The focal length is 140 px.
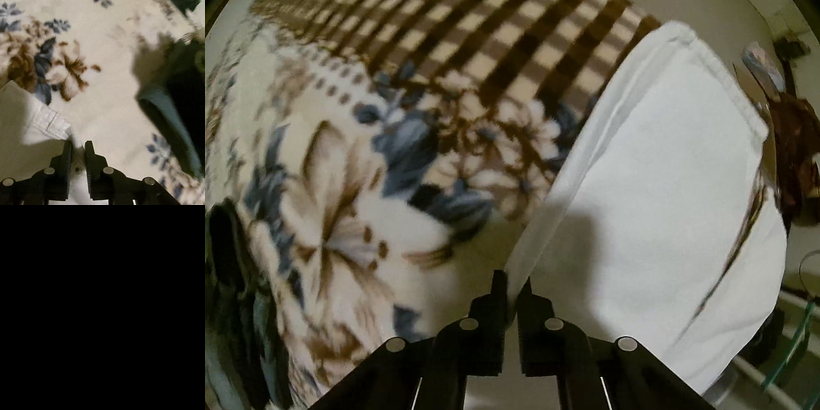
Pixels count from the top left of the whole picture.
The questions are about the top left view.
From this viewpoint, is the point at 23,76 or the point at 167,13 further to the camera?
the point at 167,13

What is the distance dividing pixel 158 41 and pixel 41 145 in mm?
408

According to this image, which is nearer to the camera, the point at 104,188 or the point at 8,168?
the point at 104,188

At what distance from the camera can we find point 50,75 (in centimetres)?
20.4

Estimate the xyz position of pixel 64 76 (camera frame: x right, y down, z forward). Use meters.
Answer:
(-0.062, -0.043, 0.214)

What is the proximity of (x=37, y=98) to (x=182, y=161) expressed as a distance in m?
0.384

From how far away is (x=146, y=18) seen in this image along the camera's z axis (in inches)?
14.43

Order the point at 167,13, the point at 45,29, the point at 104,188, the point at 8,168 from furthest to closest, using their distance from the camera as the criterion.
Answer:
the point at 167,13 → the point at 45,29 → the point at 8,168 → the point at 104,188

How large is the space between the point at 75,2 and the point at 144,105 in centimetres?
28.7

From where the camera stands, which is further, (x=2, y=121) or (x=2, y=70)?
(x=2, y=70)

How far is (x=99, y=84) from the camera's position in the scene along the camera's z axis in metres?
0.238

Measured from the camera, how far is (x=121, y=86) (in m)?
0.258

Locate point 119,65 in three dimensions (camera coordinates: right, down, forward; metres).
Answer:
(0.036, -0.075, 0.266)

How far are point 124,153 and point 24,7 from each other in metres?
0.369

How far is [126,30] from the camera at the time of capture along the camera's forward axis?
301mm

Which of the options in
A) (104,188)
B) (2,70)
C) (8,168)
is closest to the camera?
(104,188)

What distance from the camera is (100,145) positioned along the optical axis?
0.221 metres

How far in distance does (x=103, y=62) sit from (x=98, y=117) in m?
0.105

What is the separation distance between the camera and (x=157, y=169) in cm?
26.9

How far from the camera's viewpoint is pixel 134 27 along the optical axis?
12.60 inches

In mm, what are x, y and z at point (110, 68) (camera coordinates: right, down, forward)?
(17, -66, 256)

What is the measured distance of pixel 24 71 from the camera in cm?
18.5
